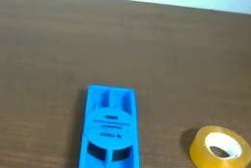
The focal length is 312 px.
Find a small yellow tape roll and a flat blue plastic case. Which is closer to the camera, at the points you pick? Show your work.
Small yellow tape roll: pixel (222, 151), depth ≈ 32.1 cm
Flat blue plastic case: pixel (109, 158), depth ≈ 27.9 cm
Comparison: 27.9 < 32.1
Closer: flat blue plastic case
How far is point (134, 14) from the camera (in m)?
0.557
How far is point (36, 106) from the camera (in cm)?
34.5
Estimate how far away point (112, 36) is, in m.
0.488
